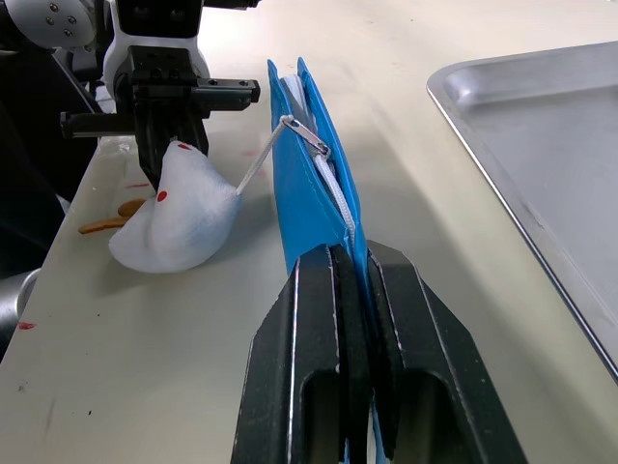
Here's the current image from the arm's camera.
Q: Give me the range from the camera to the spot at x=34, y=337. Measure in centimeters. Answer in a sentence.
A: The camera sees the spot at x=34, y=337 at a depth of 17.6 centimeters.
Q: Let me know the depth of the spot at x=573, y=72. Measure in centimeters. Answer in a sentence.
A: The estimated depth of the spot at x=573, y=72 from the camera is 28.8 centimeters.
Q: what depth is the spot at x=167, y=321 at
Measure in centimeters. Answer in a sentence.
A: The depth of the spot at x=167, y=321 is 17.6 centimeters.
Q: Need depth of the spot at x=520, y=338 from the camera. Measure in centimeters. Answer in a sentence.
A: Measured from the camera, the spot at x=520, y=338 is 15.1 centimeters away.
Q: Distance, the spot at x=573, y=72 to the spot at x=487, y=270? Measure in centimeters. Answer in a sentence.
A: The direct distance between the spot at x=573, y=72 and the spot at x=487, y=270 works out to 21.4 centimeters.
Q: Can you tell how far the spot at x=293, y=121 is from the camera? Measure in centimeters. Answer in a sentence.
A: Along the camera's viewing axis, the spot at x=293, y=121 is 14.0 centimeters out.
